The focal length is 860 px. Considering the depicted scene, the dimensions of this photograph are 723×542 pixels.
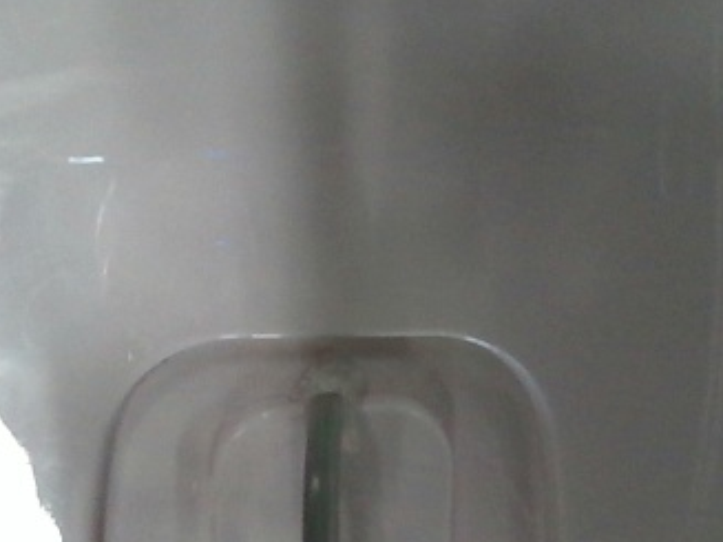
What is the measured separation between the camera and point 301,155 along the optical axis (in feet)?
0.626

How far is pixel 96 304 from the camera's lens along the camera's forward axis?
0.191m

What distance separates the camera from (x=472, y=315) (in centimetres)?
20.3

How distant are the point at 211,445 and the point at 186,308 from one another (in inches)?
1.26

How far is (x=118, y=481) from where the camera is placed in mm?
197

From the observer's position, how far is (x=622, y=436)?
0.212 meters

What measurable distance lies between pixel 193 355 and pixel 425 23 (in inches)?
3.54

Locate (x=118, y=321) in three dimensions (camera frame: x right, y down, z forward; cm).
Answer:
(-5.4, 1.2, 19.2)

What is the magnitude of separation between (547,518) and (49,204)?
0.140 meters

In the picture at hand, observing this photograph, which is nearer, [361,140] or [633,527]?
[361,140]

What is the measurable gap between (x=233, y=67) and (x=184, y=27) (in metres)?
0.013

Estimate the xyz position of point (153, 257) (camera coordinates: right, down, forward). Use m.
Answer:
(-0.046, -0.003, 0.191)

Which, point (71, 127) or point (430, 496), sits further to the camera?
point (430, 496)

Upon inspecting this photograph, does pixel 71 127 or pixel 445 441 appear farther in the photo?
pixel 445 441

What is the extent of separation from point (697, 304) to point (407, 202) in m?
0.077

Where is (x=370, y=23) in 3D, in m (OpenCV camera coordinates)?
(0.002, -0.053, 0.188)

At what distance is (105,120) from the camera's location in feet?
0.610

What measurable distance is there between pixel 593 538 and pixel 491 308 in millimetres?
67

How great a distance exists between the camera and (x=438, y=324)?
203 millimetres

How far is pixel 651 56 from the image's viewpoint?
7.79 inches

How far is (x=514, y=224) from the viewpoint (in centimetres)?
20.0
